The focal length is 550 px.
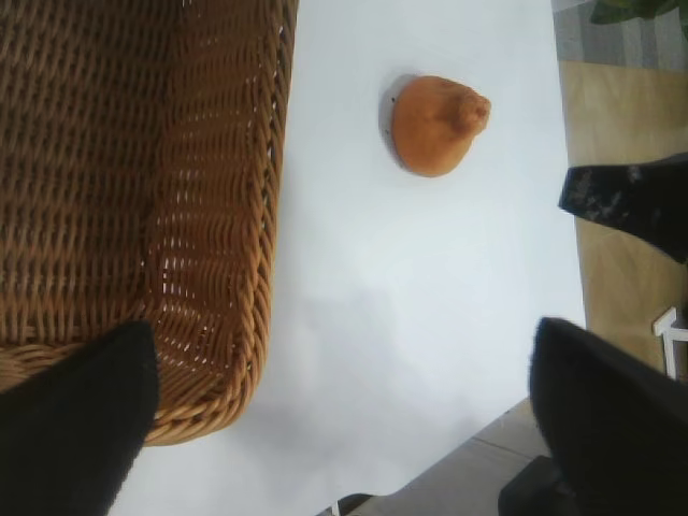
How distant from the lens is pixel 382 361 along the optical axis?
464mm

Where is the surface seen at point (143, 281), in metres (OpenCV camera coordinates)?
(-0.113, 0.019, 0.301)

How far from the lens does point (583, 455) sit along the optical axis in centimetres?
10.2

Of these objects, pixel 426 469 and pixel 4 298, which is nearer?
pixel 4 298

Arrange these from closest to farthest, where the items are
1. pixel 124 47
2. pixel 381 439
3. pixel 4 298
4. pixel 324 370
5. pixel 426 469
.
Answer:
1. pixel 4 298
2. pixel 124 47
3. pixel 324 370
4. pixel 381 439
5. pixel 426 469

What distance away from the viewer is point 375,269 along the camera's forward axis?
17.90 inches

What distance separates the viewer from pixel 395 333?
0.475 meters

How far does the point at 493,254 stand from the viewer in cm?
59.3

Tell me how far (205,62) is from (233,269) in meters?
0.116

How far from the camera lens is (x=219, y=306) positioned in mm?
268

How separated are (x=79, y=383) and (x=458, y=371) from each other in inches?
19.60

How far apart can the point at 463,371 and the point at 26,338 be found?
410 millimetres

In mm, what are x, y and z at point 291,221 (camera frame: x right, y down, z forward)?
(-41, -17, 388)

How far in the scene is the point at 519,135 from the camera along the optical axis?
2.036 feet

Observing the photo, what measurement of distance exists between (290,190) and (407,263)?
14.7cm

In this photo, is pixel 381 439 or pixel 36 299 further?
pixel 381 439

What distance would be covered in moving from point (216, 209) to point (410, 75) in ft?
0.868

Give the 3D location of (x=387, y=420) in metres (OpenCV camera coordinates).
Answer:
(0.032, 0.150, 0.473)

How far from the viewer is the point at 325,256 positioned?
41.2cm

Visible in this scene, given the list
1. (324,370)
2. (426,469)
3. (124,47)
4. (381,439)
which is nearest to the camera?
(124,47)

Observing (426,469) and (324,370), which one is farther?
(426,469)

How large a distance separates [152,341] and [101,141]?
0.669 ft

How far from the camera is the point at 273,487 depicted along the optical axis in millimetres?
385
